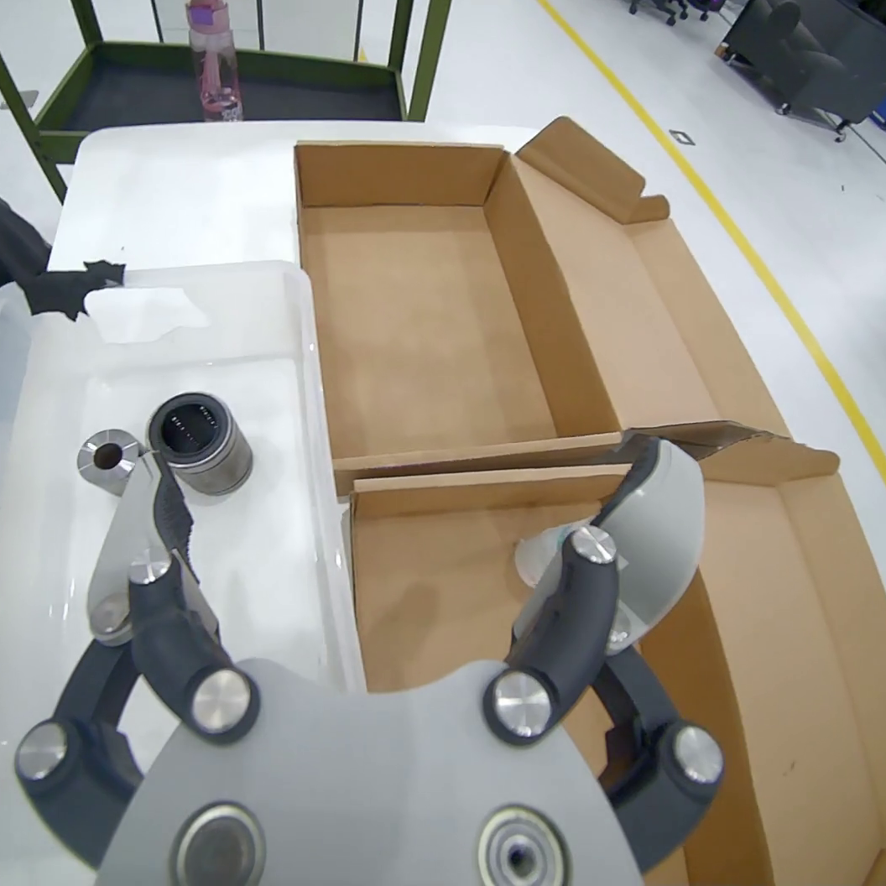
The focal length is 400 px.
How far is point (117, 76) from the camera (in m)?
0.791
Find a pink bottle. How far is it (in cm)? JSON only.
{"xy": [214, 58], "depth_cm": 65.2}
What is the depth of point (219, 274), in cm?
26.3
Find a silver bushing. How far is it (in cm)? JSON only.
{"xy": [110, 457], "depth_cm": 26.3}
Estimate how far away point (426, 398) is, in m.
0.348
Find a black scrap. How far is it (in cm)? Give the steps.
Pixel: (62, 289)
Edges: (28, 302), (122, 282)
Span in the image = √((122 − 28)² + (302 − 282)²) = 96 px
True span ≈ 6.4 cm
Distance = focal length × true span ÷ span in the image = 400 × 6.4 ÷ 96 = 26.7 cm
